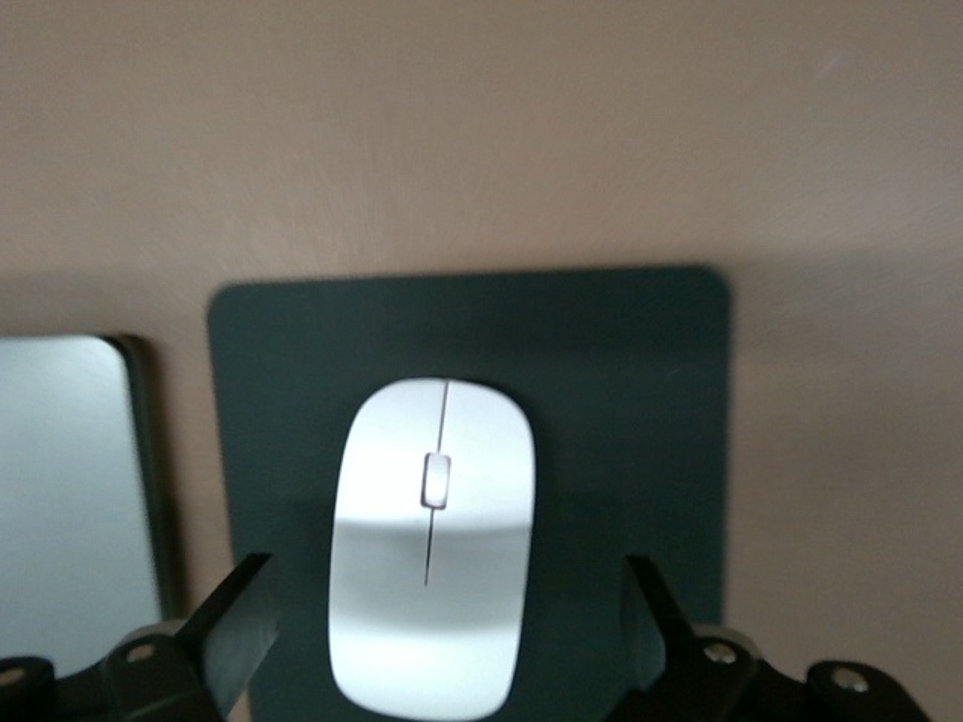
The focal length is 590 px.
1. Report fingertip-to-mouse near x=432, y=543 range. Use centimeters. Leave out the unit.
1.5
